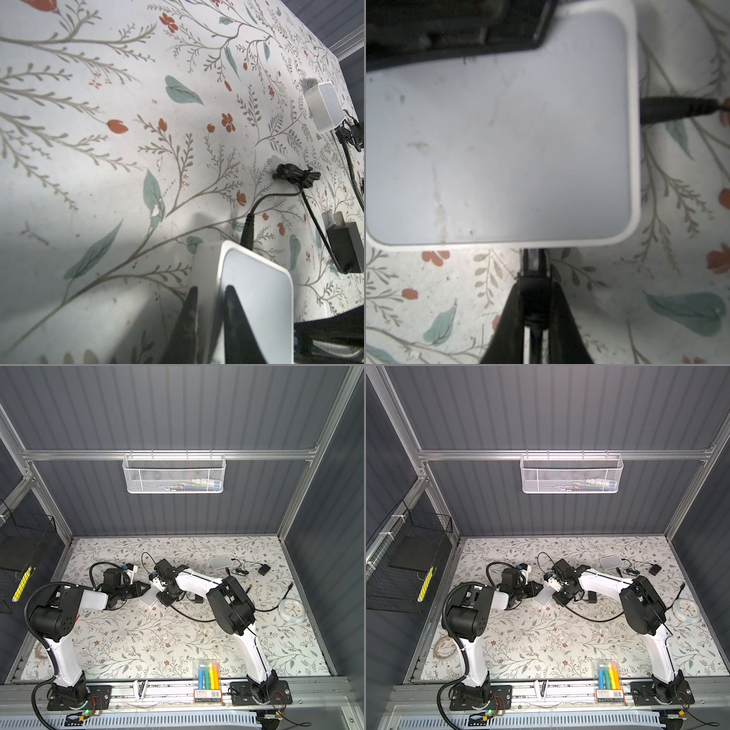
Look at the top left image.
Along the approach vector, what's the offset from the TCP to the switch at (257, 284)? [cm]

Roughly 1.6 cm.

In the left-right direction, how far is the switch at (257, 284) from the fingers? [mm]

Looks like 26 mm right.

